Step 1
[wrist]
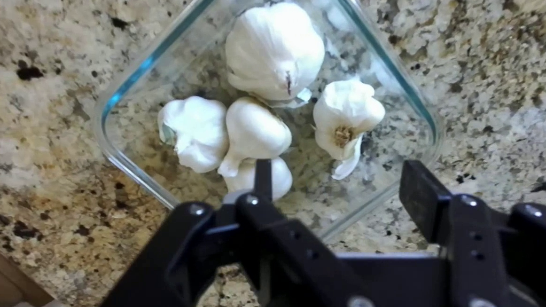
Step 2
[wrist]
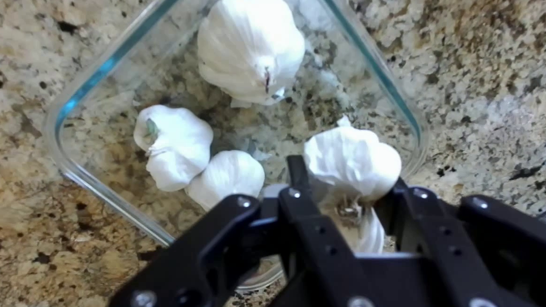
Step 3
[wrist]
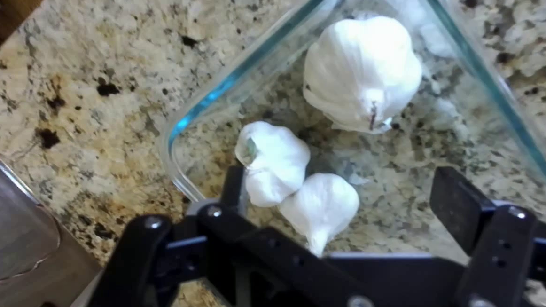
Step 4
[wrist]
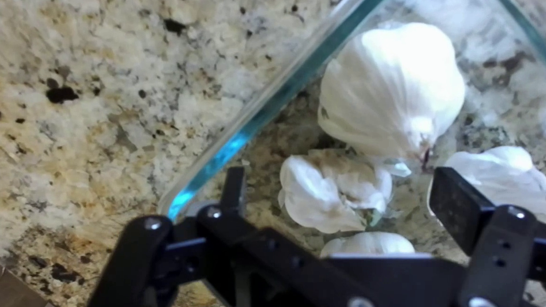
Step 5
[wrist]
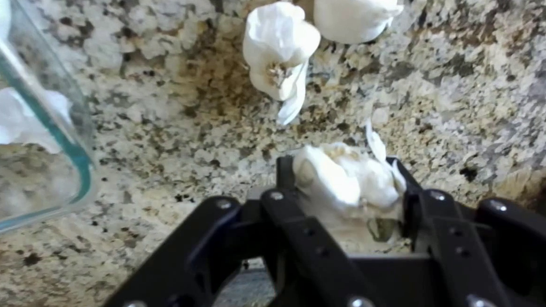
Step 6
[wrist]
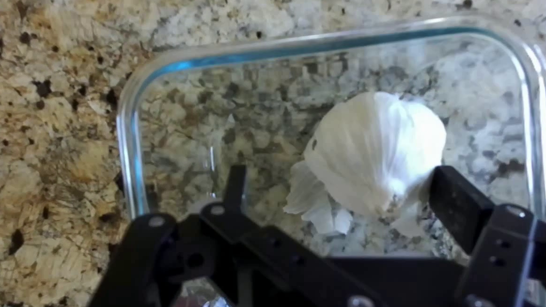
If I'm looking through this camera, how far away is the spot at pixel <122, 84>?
8.2 inches
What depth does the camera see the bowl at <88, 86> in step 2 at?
8.9 inches
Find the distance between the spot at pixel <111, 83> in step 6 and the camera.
8.2 inches
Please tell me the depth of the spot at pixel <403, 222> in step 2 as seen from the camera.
4.9 inches
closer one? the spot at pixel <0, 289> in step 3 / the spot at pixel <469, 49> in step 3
the spot at pixel <469, 49> in step 3
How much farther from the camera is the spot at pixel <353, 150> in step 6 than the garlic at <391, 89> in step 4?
0.9 inches
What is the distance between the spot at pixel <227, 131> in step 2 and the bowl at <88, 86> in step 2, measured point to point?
3.7 inches
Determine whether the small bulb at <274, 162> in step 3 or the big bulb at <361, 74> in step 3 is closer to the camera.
the big bulb
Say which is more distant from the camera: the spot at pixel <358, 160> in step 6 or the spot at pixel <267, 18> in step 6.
the spot at pixel <267, 18> in step 6
